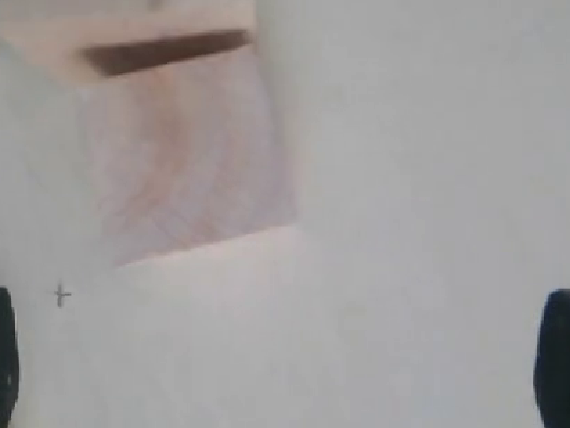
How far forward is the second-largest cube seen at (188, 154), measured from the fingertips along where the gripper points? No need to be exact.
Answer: 10 cm
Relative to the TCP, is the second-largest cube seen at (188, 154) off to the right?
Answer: No
